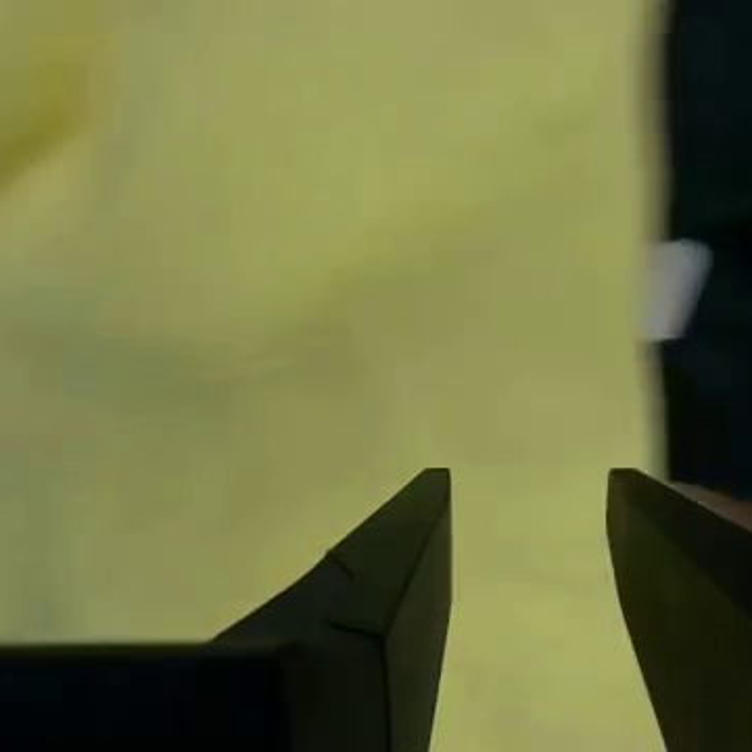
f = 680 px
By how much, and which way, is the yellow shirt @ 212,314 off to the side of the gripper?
8.7cm left or so.
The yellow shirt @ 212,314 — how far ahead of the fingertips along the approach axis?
Close to 9.9cm.
